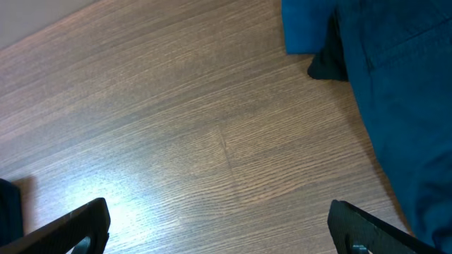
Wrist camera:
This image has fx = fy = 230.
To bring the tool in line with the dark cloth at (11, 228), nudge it left.
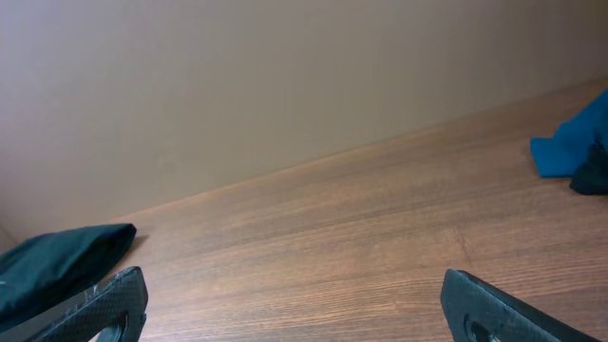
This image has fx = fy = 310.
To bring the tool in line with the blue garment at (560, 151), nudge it right.
